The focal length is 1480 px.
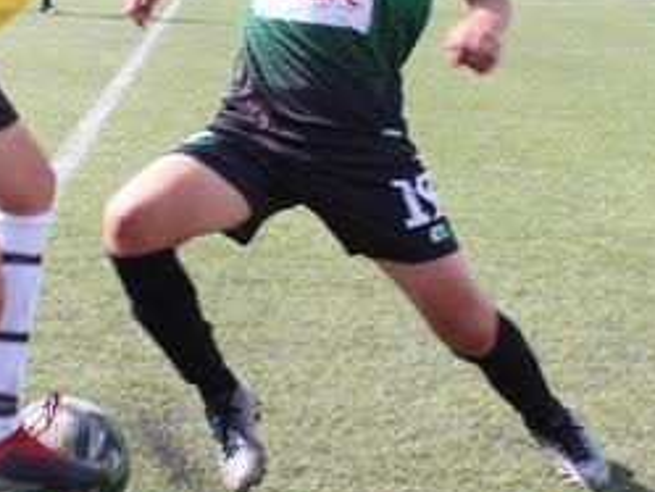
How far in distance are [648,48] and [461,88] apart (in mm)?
6660

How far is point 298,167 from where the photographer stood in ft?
11.1

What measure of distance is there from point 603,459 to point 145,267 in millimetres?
1151

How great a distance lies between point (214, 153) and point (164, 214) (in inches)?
8.4

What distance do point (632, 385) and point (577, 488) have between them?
0.84 metres

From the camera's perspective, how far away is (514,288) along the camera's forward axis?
17.6 feet

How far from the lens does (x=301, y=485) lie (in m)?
3.46

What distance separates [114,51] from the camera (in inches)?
522

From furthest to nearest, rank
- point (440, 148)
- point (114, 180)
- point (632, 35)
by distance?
point (632, 35), point (440, 148), point (114, 180)

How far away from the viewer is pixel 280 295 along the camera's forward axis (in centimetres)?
507

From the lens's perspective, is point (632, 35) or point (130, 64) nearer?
point (130, 64)

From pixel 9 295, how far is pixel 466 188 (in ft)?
14.4

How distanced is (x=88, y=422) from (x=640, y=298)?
8.57 ft

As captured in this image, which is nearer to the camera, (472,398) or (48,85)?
(472,398)

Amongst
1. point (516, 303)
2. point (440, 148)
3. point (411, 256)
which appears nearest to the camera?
point (411, 256)

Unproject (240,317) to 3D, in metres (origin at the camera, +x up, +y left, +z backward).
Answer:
(-0.23, 0.28, -4.78)

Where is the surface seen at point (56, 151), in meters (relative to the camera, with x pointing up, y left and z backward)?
(0.50, 1.44, -7.80)

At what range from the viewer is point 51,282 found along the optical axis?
5075 mm

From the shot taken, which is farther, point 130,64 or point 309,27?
point 130,64

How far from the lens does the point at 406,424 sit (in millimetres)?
3884

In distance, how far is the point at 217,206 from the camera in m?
3.35

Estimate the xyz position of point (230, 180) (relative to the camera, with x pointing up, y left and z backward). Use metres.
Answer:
(0.15, 0.22, -3.38)

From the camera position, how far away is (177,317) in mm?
3463
